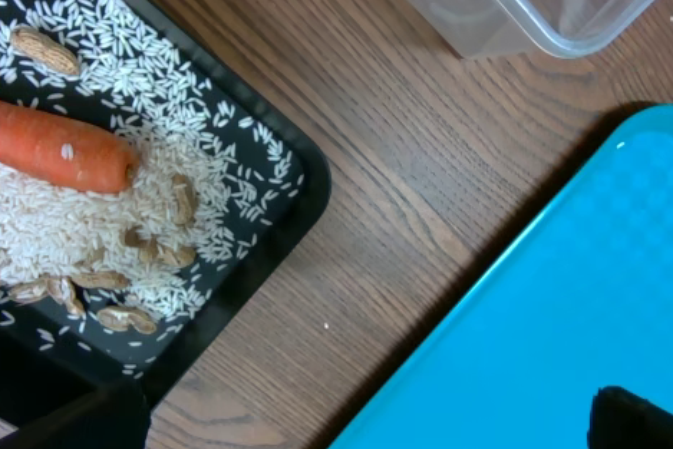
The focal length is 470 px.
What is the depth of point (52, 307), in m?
0.237
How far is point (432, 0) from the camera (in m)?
0.224
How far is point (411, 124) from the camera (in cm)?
25.4
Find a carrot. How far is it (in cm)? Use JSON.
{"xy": [16, 135], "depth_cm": 19.6}
